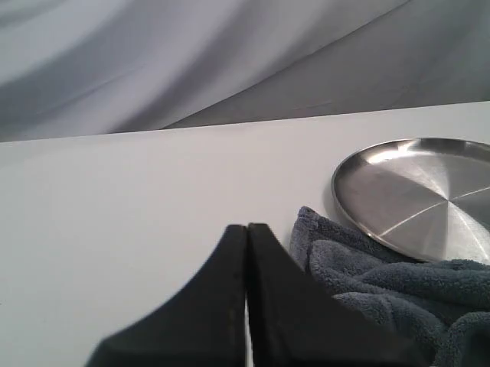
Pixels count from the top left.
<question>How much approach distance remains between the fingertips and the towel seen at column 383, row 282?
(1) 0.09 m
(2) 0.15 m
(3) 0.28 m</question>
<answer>(2)</answer>
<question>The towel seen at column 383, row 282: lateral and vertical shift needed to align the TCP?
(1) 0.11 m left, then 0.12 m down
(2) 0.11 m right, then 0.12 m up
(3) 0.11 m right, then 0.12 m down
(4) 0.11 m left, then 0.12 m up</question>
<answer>(3)</answer>
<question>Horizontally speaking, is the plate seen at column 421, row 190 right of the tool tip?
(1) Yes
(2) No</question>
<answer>(1)</answer>
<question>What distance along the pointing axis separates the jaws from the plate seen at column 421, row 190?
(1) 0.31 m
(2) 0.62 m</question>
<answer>(1)</answer>
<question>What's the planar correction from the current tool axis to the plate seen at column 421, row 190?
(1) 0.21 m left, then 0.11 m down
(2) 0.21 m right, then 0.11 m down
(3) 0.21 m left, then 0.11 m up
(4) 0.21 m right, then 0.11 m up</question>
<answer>(2)</answer>
